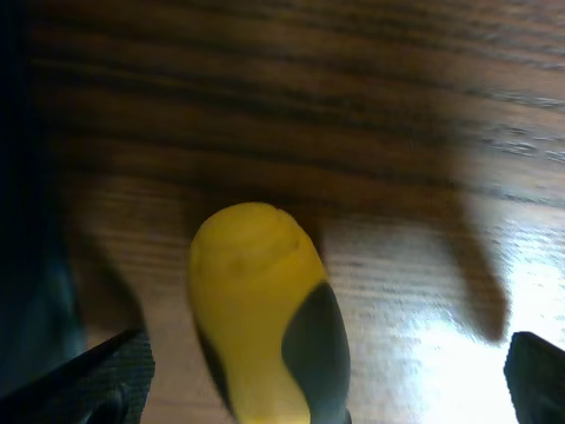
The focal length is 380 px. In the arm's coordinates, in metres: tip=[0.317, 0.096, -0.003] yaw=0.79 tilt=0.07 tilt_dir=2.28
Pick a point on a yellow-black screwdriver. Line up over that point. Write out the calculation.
Yellow-black screwdriver: at (270, 328)
Spot straight below the gripper: (327, 350)
Gap right in the picture ~ -0.010 m
Gap up in the picture ~ 0.024 m
Picture right, in the arm's axes = (cos(yaw), sin(yaw)) = (cos(0.79), sin(0.79)) = (0.704, 0.710)
Picture up, in the arm's axes = (-sin(yaw), cos(yaw)) = (-0.710, 0.704)
Move = gap right * picture right + gap up * picture up = -0.010 * (0.704, 0.710) + 0.024 * (-0.710, 0.704) = (-0.024, 0.010) m
Target = tip + move = (0.317, 0.096) + (-0.024, 0.010) = (0.293, 0.106) m
Length of the move = sqrt((-0.024)**2 + 0.010**2) = 0.026 m
Already lined up (within 0.02 m)? 0.026 >= 0.02, so no
